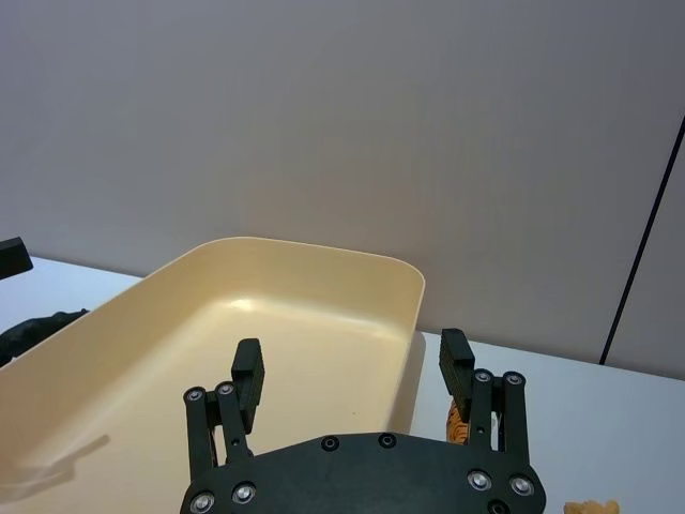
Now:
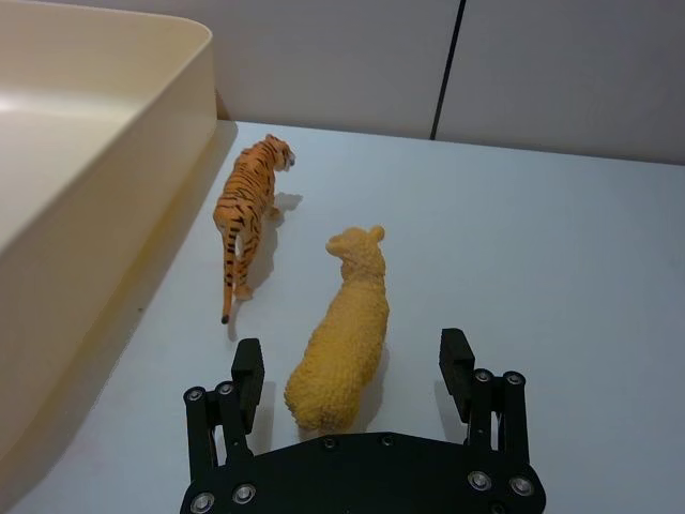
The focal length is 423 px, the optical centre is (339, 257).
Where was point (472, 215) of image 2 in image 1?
[668, 464]
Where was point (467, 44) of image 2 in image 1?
[643, 295]
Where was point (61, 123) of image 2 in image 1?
[288, 325]
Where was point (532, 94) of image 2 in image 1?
out of view
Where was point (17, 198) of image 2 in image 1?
[266, 395]
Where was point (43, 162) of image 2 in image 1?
[279, 361]
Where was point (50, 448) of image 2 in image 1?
out of view
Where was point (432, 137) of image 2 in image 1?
[604, 363]
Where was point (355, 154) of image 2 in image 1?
[533, 377]
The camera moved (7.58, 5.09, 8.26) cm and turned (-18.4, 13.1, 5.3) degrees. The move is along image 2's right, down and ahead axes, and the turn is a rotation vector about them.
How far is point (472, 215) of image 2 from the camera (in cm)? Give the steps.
Same point in image 1: (668, 464)
Lens distortion: small
Without the rotation = (668, 464) rotated by (18.4, -13.1, -5.3) degrees = (524, 278)
Disparity in y = 278 - 215 = 63 px
Pixels from centre = 278 - 257 = 21 px
Depth = (focal length · move down - pixels from centre · move ahead) / disparity = (423 · 5.09 - 21 · 8.26) / 63 = (2153.07 - 173.46) / 63 = 1979.61 / 63 = 31.4 cm
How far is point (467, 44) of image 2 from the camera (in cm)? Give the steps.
Same point in image 1: (643, 295)
Lens distortion: small
Without the rotation = (643, 295) rotated by (18.4, -13.1, -5.3) degrees = (517, 139)
Disparity in y = 139 - 44 = 95 px
Pixels from centre = 139 - 257 = -118 px
Depth = (focal length · move down - pixels from centre · move ahead) / disparity = (423 · 5.09 - (-118) · 8.26) / 95 = (2153.07 - (-974.68)) / 95 = 3127.75 / 95 = 32.9 cm
